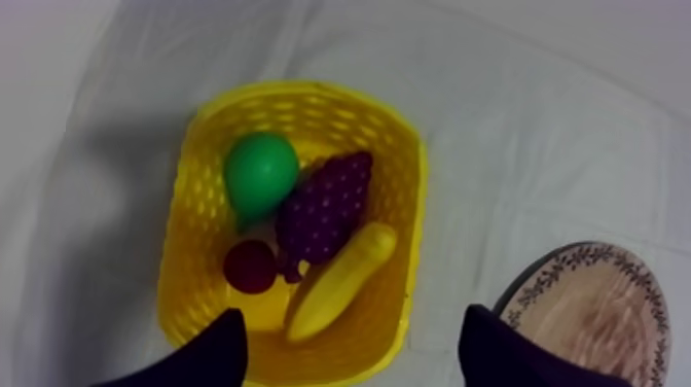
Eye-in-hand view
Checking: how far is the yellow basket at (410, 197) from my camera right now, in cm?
Estimated at 30.7 centimeters.
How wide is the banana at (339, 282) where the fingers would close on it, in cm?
I'd put it at 3.4 centimeters.
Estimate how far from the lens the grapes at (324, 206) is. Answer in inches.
Looks like 13.4 inches.
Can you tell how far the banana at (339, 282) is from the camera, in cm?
Approximately 32.9 centimeters.
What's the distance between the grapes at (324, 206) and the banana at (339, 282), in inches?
That's roughly 2.6 inches.
